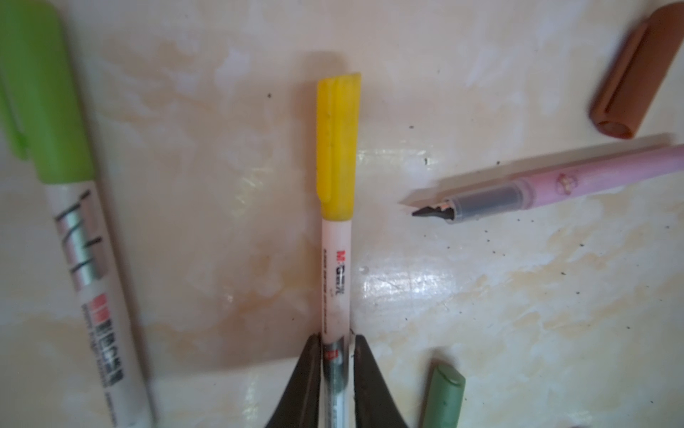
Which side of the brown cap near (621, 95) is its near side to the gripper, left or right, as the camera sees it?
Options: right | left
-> left
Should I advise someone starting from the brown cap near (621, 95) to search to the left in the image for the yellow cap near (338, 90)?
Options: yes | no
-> yes
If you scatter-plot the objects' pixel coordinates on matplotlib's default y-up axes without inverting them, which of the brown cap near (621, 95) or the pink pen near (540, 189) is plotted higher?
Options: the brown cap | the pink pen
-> the pink pen
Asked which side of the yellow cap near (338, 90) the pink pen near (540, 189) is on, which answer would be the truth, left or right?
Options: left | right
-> right
